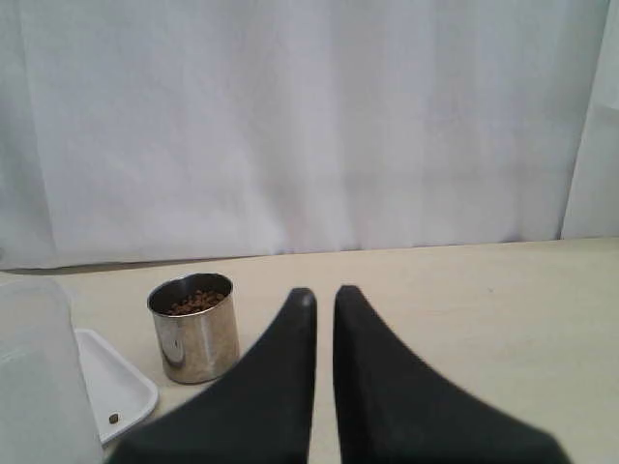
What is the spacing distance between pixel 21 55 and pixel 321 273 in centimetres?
50.3

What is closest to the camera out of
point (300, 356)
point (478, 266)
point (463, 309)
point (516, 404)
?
point (300, 356)

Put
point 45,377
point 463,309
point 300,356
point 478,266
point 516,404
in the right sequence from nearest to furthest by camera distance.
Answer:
point 300,356 → point 45,377 → point 516,404 → point 463,309 → point 478,266

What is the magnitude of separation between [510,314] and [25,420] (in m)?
0.488

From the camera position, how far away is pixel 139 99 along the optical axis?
0.666 m

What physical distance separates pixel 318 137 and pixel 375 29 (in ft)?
0.532

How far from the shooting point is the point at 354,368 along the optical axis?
8.1 centimetres

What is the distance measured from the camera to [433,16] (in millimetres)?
627

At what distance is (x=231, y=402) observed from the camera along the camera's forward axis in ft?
0.215

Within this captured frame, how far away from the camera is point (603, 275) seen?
0.637 meters

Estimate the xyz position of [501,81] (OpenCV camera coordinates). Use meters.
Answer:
(0.265, -0.181, 0.660)

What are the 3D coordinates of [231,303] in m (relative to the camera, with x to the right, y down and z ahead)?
(-0.077, 0.091, 0.481)

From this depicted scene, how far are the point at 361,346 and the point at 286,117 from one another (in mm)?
613

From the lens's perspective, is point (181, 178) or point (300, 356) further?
point (181, 178)

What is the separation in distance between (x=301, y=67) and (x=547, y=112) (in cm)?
35.2

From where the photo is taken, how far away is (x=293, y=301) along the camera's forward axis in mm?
106

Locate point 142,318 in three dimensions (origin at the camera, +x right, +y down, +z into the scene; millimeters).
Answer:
(-206, 131, 596)

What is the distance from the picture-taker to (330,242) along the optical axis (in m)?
0.751

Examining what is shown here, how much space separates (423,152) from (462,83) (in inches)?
4.20

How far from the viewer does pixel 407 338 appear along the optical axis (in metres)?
0.523

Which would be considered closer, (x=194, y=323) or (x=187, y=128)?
(x=194, y=323)

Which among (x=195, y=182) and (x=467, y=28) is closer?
(x=467, y=28)

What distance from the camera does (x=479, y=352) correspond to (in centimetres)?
49.5
